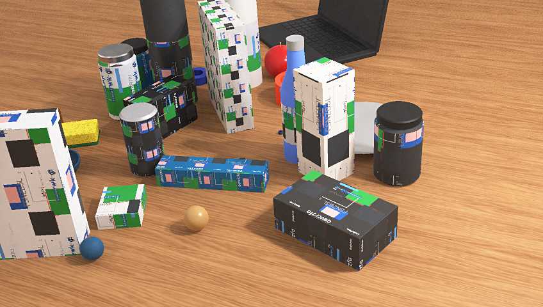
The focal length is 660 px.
Query: is the ball seen at (196, 218) nearer to camera compared to the spot at pixel (194, 104)
A) Yes
B) No
Result: A
Query: Not the pixel distance, the real one: how far is the box seen at (121, 206) from the jar seen at (118, 75)?
A) 35 centimetres
B) 19 centimetres
Result: A
Query: i need the depth for the box seen at (121, 206)
A) 34 centimetres
B) 107 centimetres
C) 60 centimetres
Result: B
Query: How far off is the jar seen at (118, 75) from whoever took this picture?
A) 132 centimetres
B) 65 centimetres
Result: A
Query: In this image, is the spot at pixel (390, 93) over 190 centimetres away from the camera?
A) No
B) Yes
Result: A
Query: depth from camera for the spot at pixel (66, 64)
A) 337 centimetres
B) 166 centimetres
Result: B
